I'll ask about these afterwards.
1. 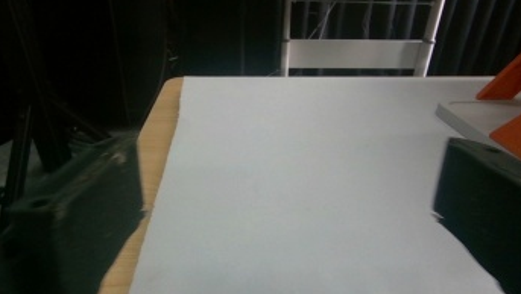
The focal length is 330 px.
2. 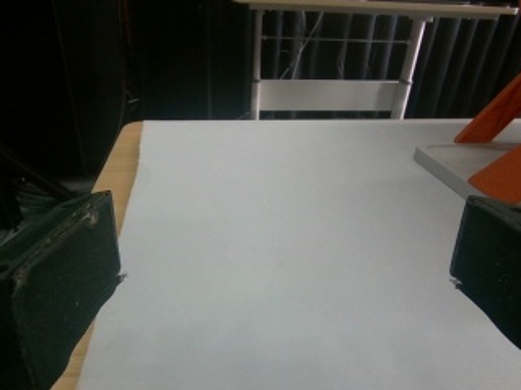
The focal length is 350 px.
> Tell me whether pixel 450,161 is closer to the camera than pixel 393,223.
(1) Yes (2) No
2
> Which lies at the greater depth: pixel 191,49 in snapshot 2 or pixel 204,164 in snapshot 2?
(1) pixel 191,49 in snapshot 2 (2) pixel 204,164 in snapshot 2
1
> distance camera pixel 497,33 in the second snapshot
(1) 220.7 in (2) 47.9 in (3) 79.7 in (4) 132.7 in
2
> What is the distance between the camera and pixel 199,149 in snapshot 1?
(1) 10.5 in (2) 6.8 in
1
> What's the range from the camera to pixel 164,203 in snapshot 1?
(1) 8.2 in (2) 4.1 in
1
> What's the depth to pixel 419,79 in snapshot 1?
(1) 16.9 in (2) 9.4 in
1
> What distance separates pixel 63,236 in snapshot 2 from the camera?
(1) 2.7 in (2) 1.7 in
1
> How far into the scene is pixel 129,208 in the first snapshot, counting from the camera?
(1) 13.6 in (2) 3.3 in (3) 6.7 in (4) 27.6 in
2
